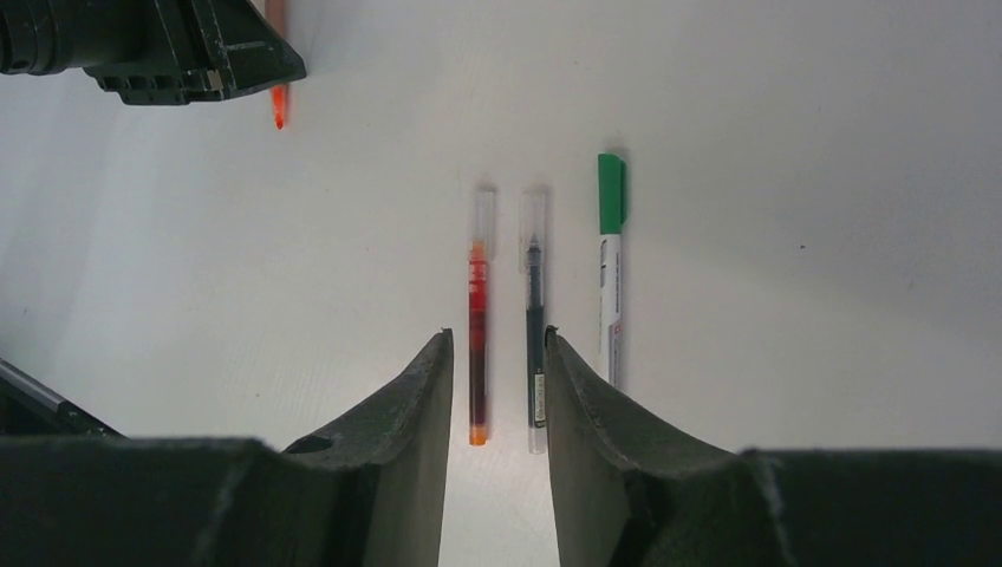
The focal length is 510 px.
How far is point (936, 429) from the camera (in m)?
0.223
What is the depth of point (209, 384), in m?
0.361
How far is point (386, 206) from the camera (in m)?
0.314
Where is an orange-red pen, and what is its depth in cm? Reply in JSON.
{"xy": [280, 118], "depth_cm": 33.8}
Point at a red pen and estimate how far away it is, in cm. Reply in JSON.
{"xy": [481, 248], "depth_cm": 29.1}
